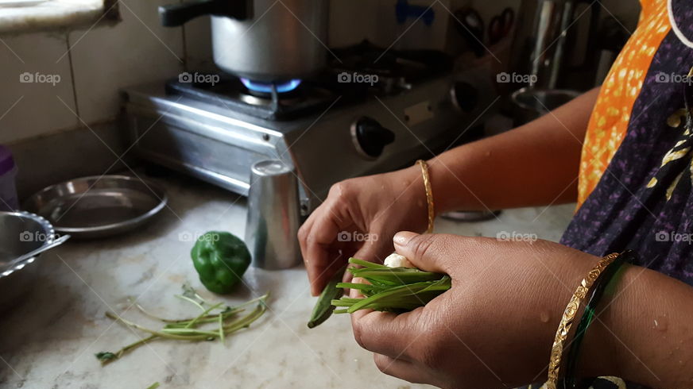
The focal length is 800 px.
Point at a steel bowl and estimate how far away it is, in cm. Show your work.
Pixel: (98, 204)
Edges: (25, 209), (167, 199)
Size in pixels = √((167 - 25)² + (209 - 199)²) = 142 px
Real size ≈ 14.7 cm
Depth = focal length · real size / size in pixels = 800 · 14.7 / 142 = 82.8 cm
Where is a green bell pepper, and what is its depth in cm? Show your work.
Pixel: (220, 260)
Edges: (213, 231), (227, 292)
Size in pixels = √((227 - 213)² + (292 - 231)²) = 63 px
Real size ≈ 5.4 cm
Depth = focal length · real size / size in pixels = 800 · 5.4 / 63 = 68.6 cm
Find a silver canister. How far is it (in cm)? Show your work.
Pixel: (273, 216)
Edges: (271, 159), (275, 268)
Size in pixels = √((275 - 271)² + (268 - 159)²) = 109 px
Real size ≈ 10.0 cm
Depth = focal length · real size / size in pixels = 800 · 10.0 / 109 = 73.4 cm
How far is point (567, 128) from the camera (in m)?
0.627
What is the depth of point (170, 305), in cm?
67.8
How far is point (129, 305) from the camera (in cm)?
67.3
